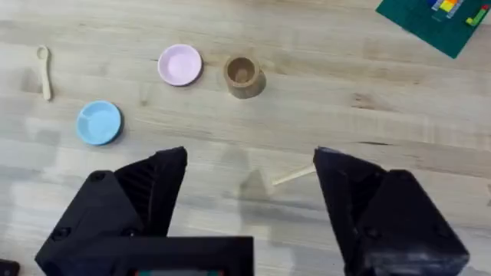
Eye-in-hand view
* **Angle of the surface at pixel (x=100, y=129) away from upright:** 87 deg
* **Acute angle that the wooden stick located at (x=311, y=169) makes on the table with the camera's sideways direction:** 19 deg
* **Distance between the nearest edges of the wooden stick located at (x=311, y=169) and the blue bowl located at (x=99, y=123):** 0.277 meters
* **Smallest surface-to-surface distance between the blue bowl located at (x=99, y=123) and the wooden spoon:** 0.072 meters
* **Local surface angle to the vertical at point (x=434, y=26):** 86 deg
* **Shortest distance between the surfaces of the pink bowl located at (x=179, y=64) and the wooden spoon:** 0.203 meters
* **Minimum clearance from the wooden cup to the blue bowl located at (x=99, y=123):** 0.196 meters
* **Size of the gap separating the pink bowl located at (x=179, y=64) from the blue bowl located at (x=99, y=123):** 0.093 meters
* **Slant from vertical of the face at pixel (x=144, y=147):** 90 deg
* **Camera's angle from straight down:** 10 deg
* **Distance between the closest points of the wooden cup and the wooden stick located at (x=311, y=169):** 0.141 meters
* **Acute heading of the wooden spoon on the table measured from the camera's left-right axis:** 79 deg
